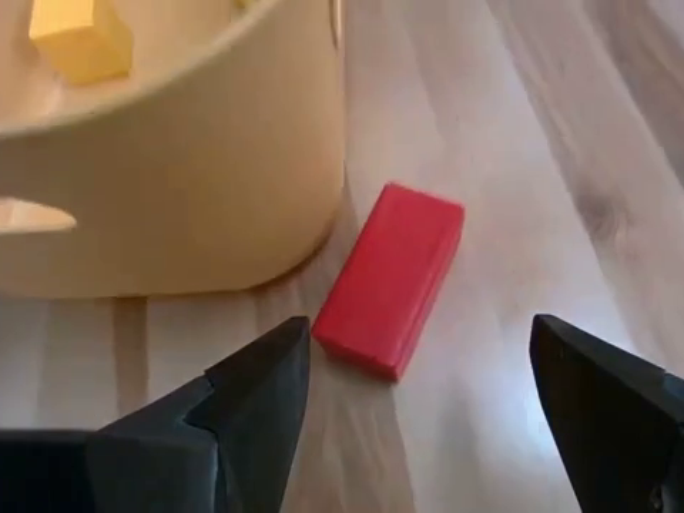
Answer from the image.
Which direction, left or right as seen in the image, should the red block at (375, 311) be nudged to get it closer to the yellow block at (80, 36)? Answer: Left.
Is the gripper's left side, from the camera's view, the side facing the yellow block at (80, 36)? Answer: Yes.
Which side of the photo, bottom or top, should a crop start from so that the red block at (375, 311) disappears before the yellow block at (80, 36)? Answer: Bottom.
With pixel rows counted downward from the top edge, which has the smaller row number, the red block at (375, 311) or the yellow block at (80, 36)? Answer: The yellow block.
